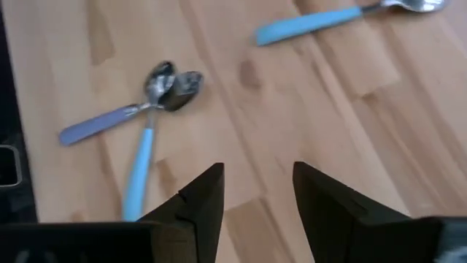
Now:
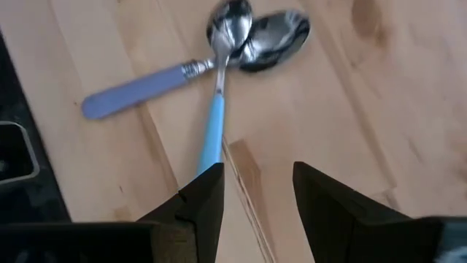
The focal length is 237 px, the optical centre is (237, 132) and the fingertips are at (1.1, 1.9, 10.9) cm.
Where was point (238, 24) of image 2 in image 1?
[167, 79]
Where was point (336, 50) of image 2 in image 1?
[227, 95]
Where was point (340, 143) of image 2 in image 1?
[229, 159]
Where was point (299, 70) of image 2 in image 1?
[203, 109]
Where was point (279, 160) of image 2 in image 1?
[187, 172]
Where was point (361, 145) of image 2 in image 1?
[243, 161]
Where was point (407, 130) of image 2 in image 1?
[274, 148]
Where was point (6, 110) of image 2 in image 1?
[9, 137]
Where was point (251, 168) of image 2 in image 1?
[169, 178]
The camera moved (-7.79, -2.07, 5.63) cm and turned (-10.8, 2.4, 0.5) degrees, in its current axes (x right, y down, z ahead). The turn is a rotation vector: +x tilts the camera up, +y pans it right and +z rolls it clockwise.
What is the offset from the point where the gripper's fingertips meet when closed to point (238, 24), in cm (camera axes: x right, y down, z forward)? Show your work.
In image 1: (167, 79)
Lens distortion: small
Corrected for the turn = (167, 79) rotated by (10.8, -2.4, -0.5) degrees = (150, 29)
Parallax in x = 150 - 238 = -88 px
Pixels from centre = 150 - 237 = -87 px
Depth = (focal length × move right - pixels from centre × move ahead) / parallax = (237 × (-7.79) - (-87) × 5.63) / (-88) = (-1846.23 - (-489.81)) / (-88) = -1356.42 / (-88) = 15.4 cm
Right of the camera = (x - centre x) × depth / focal length = (238 - 237) × 15.4 / 237 = 0.1 cm
Down from the camera = (y - centre y) × depth / focal length = (24 - 132) × 15.4 / 237 = -7.0 cm
Offset = (right, down, depth) - fingertips = (0.1, -7.0, 15.4) - (1.1, 1.9, 10.9) = (-1.0, -8.9, 4.5) cm
If I closed now, would that point be between the fingertips? no
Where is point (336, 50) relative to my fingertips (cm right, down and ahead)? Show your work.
In image 1: (227, 95)
Lens distortion: small
Corrected for the turn = (227, 95) rotated by (10.8, -2.4, -0.5) degrees = (216, 47)
Parallax in x = 216 - 336 = -120 px
Pixels from centre = 216 - 237 = -21 px
Depth = (focal length × move right - pixels from centre × move ahead) / parallax = (237 × (-7.79) - (-21) × 5.63) / (-120) = (-1846.23 - (-118.23)) / (-120) = -1728 / (-120) = 14.4 cm
Right of the camera = (x - centre x) × depth / focal length = (336 - 237) × 14.4 / 237 = 6.0 cm
Down from the camera = (y - centre y) × depth / focal length = (50 - 132) × 14.4 / 237 = -5.0 cm
Offset = (right, down, depth) - fingertips = (6.0, -5.0, 14.4) - (1.1, 1.9, 10.9) = (4.9, -6.9, 3.5) cm
If I closed now, would that point be between the fingertips? no
